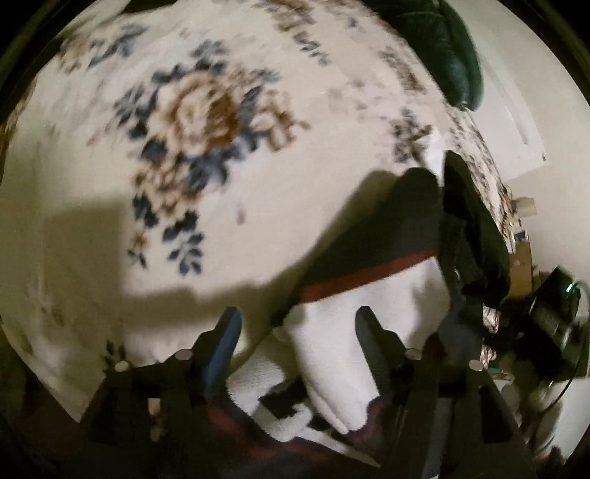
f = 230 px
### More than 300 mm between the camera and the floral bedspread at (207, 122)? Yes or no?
No.

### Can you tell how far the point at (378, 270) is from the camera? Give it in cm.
About 18.1 cm from the camera.

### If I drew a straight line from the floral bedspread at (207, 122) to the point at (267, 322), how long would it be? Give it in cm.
They're about 18.8 cm apart.

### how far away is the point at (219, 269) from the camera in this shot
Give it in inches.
That's 6.6 in.

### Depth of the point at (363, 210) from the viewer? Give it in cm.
Its depth is about 24.6 cm.

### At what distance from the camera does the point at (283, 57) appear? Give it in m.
The point at (283, 57) sits about 0.228 m away.

